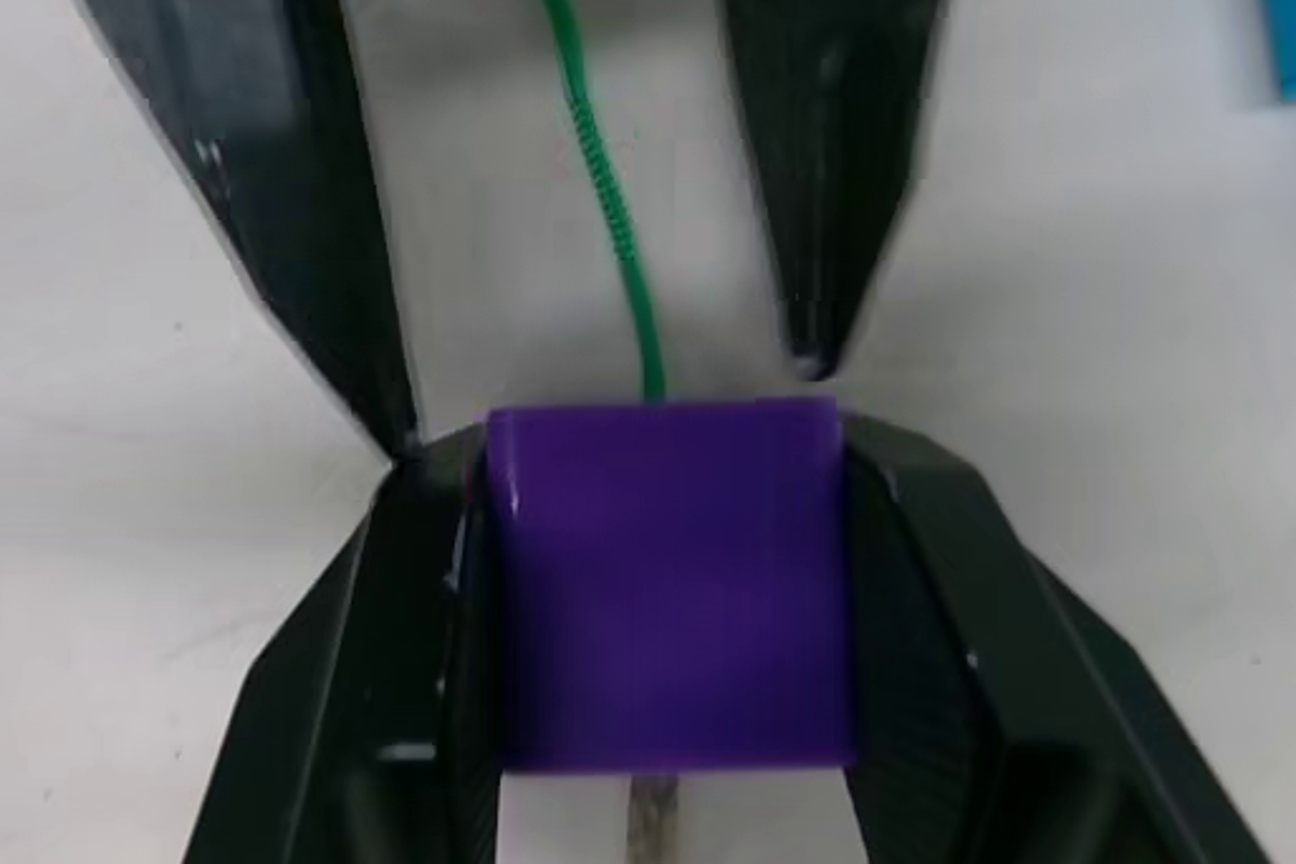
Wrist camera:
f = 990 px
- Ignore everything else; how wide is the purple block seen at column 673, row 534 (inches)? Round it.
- That'd be about 1 in.
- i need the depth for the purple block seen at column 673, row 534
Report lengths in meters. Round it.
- Roughly 0.08 m from the viewpoint.
